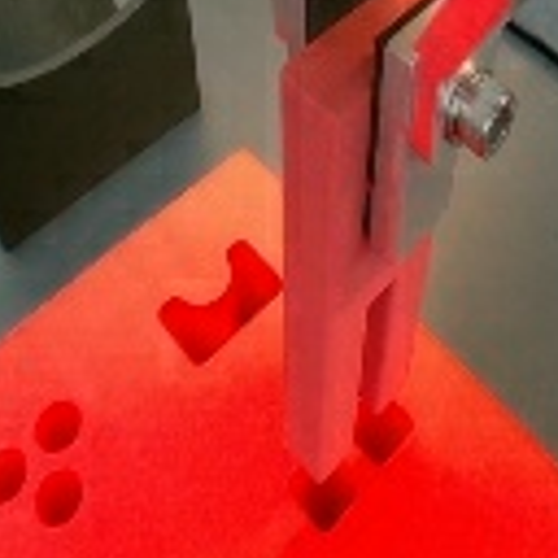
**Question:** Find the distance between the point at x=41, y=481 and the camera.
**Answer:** ~21.7 cm

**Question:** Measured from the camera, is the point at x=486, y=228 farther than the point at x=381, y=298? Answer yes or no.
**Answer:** Yes

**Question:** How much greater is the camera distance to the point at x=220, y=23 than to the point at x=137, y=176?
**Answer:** ~6.1 cm

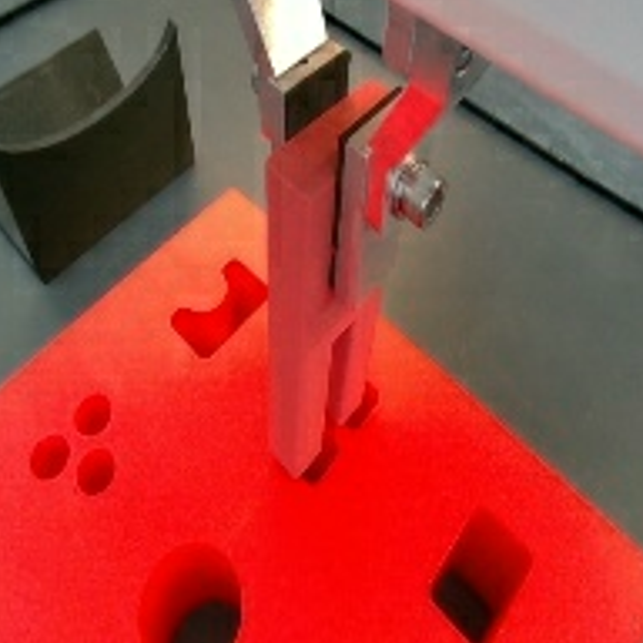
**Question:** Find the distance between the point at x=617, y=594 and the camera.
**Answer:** ~18.1 cm

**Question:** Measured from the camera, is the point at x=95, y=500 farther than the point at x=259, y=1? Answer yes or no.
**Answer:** Yes

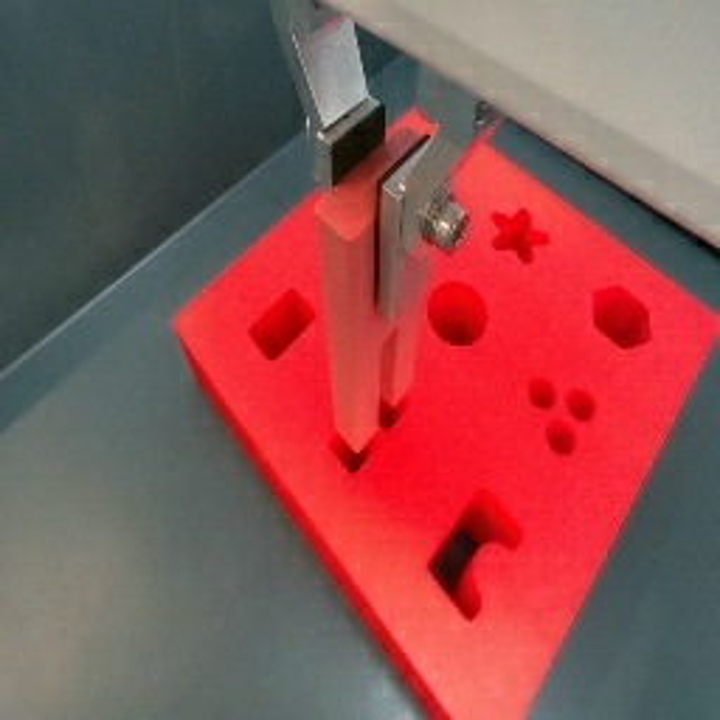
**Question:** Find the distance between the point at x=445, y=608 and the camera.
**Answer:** ~18.8 cm

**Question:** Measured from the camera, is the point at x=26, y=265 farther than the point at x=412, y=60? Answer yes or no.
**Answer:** No

